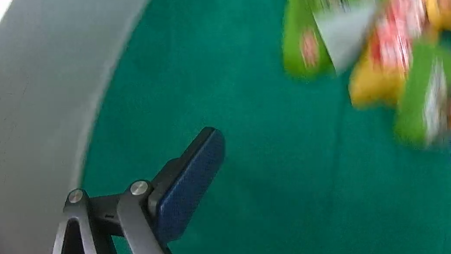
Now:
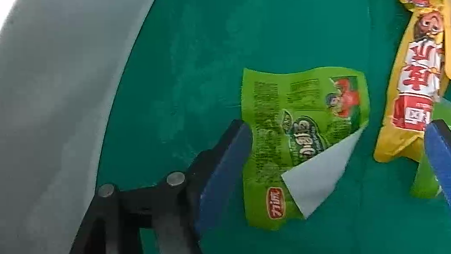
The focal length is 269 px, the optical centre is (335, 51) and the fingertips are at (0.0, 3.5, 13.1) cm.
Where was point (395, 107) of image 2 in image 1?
[376, 51]
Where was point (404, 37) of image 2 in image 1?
out of view
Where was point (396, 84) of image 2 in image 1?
[377, 27]
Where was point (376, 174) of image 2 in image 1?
[356, 123]
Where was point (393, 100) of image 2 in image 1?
[373, 42]
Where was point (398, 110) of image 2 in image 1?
[379, 53]
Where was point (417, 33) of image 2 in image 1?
out of view
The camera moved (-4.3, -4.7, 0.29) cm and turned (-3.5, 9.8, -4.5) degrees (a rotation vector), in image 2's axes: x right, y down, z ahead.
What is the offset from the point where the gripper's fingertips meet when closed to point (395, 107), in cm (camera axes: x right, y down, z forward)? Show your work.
In image 1: (376, 51)
Lens distortion: small
Corrected for the turn = (376, 51) rotated by (3.5, -9.8, 4.5) degrees = (330, 36)
Disparity in y = 36 - 107 = -71 px
Pixels from centre = 36 - 51 = -15 px
Depth = (focal length · move down - pixels from centre · move ahead) / disparity = (269 · (-4.7) - (-15) · 0.29) / (-71) = (-1264.3 - (-4.35)) / (-71) = -1259.95 / (-71) = 17.7 cm
Right of the camera = (x - centre x) · depth / focal length = (395 - 335) · 17.7 / 269 = 3.9 cm
Down from the camera = (y - centre y) · depth / focal length = (107 - 51) · 17.7 / 269 = 3.7 cm
From the fingertips = (right, down, depth) - fingertips = (3.9, 3.7, 17.7) - (0.0, 3.5, 13.1) = (3.9, 0.2, 4.6) cm
Would the fingertips close on that exact spot? no
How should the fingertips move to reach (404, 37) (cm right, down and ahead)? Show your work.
In image 1: out of view, so can't triangulate
Depth ≈ 20.0 cm
Right of the camera = (x - centre x) · depth / focal length = (404 - 335) · 20.0 / 269 = 5.1 cm
Down from the camera = (y - centre y) · depth / focal length = (37 - 51) · 20.0 / 269 = -1.0 cm
From the fingertips = (right, down, depth) - fingertips = (5.1, -1.0, 20.0) - (0.0, 3.5, 13.1) = (5.1, -4.5, 6.9) cm
Would the fingertips close on that exact spot? no
